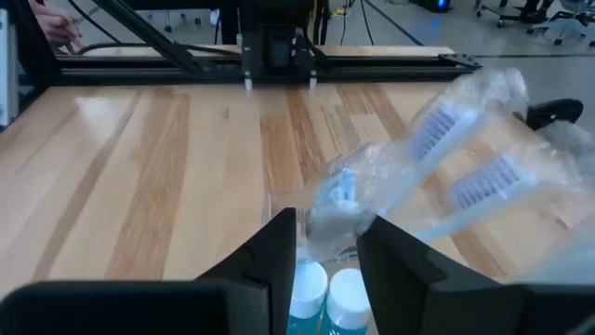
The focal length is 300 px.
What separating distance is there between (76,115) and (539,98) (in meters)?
3.110

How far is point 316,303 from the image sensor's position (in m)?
0.143

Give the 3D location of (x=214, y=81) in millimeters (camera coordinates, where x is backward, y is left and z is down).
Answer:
(-484, 134, -139)

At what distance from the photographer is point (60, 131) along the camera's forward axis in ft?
1.221

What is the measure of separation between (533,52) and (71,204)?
4239mm

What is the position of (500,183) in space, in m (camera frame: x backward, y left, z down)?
(-0.109, -0.073, 0.006)

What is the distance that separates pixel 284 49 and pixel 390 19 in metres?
3.946

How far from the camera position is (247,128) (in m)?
0.400

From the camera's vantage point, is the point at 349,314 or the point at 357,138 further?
the point at 357,138

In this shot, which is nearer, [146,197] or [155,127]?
[146,197]

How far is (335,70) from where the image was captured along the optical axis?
0.520 meters

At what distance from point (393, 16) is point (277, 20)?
13.489 feet

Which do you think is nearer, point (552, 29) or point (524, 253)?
point (524, 253)

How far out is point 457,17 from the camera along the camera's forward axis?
408.1 cm

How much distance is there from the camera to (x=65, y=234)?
0.264 meters

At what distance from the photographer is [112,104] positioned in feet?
1.394

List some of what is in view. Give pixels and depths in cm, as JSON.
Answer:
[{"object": "tubes", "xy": [327, 247], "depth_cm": 10.4}]

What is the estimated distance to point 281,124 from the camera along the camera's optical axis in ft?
1.352
